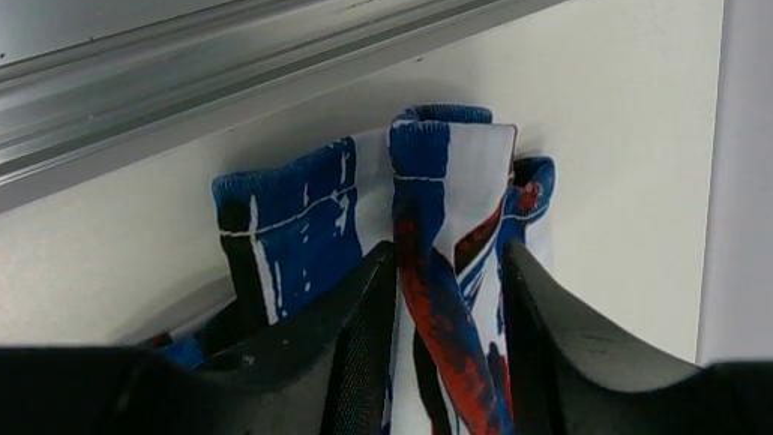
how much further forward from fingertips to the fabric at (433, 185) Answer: 0.5 inches.
